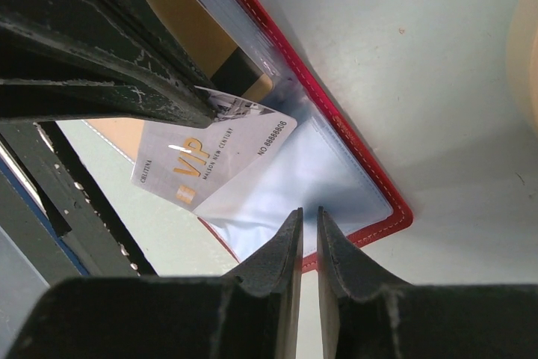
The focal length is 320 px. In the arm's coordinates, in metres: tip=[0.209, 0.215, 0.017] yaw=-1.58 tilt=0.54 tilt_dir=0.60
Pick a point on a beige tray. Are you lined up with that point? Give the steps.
Beige tray: at (530, 37)
Spot straight below the gripper: (314, 207)
Gap right in the picture ≈ 0.062 m
Gap up in the picture ≈ 0.079 m
Picture right, in the arm's axes = (cos(yaw), sin(yaw)) = (cos(-1.58), sin(-1.58)) = (-0.009, -1.000)
Picture up, in the arm's axes = (-sin(yaw), cos(yaw)) = (1.000, -0.009)
Move = gap right × picture right + gap up × picture up = 0.062 × (-0.009, -1.000) + 0.079 × (1.000, -0.009) = (0.078, -0.063) m
Target = tip + move = (0.209, 0.215) + (0.078, -0.063) = (0.287, 0.152) m
Length of the move = √(0.078² + (-0.063)²) = 0.100 m
Lined up (within 0.02 m)? 0.100 ≥ 0.02, so no
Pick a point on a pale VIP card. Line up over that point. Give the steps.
Pale VIP card: at (190, 160)
Spot straight below the gripper: (314, 207)
Gap right in the picture ≈ -0.054 m
Gap up in the picture ≈ 0.024 m
Picture right, in the arm's axes = (cos(yaw), sin(yaw)) = (cos(-1.58), sin(-1.58)) = (-0.009, -1.000)
Picture up, in the arm's axes = (-sin(yaw), cos(yaw)) = (1.000, -0.009)
Move = gap right × picture right + gap up × picture up = -0.054 × (-0.009, -1.000) + 0.024 × (1.000, -0.009) = (0.024, 0.054) m
Target = tip + move = (0.209, 0.215) + (0.024, 0.054) = (0.233, 0.269) m
Length of the move = √(0.024² + 0.054²) = 0.059 m
Lined up before the move (within 0.02 m)? 0.059 ≥ 0.02, so no
